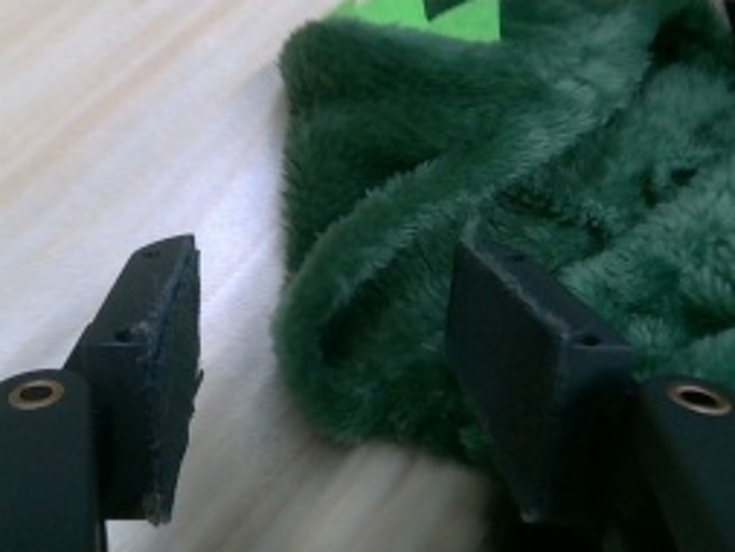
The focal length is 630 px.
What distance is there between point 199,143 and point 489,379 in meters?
0.093

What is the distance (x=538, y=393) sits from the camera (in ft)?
0.254

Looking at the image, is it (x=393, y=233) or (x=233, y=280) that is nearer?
(x=393, y=233)

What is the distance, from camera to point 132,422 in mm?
70

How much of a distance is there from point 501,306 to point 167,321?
43 mm

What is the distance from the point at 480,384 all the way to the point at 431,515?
0.147ft

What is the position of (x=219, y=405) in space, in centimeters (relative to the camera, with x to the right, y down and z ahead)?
(-2.9, 2.5, 12.3)

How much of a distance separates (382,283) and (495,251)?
1.11 inches

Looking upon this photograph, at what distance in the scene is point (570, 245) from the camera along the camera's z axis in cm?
12.9

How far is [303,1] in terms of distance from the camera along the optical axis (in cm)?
17.3

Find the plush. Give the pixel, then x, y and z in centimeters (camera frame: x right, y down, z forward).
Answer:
(588, 175), at (4.6, -2.1, 14.0)

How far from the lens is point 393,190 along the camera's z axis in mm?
119

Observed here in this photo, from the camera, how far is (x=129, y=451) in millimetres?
71

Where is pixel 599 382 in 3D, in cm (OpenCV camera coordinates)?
(2.5, 1.1, 7.4)

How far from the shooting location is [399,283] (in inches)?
4.53

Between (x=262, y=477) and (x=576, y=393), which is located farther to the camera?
(x=262, y=477)

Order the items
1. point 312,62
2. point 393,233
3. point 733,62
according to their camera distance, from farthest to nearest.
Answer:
point 733,62 → point 312,62 → point 393,233

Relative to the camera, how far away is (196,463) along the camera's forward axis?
0.385 ft
